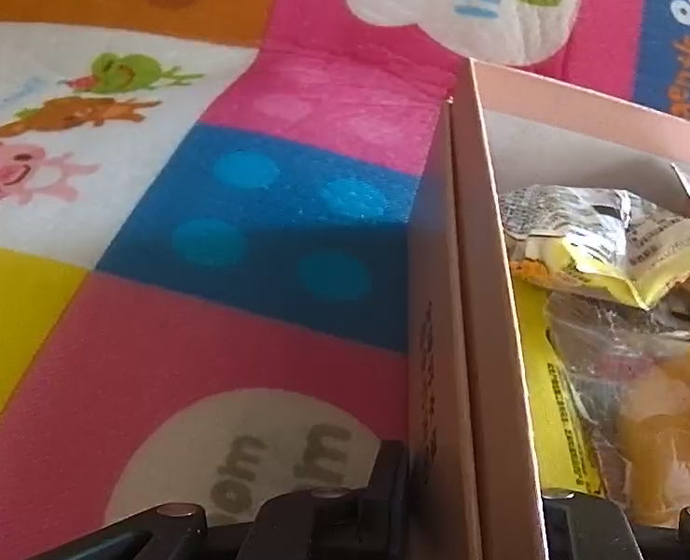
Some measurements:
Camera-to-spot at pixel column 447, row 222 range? about 15.5 centimeters
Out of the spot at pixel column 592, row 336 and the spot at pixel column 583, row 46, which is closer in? the spot at pixel column 592, row 336
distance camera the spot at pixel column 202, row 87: about 31.2 centimeters
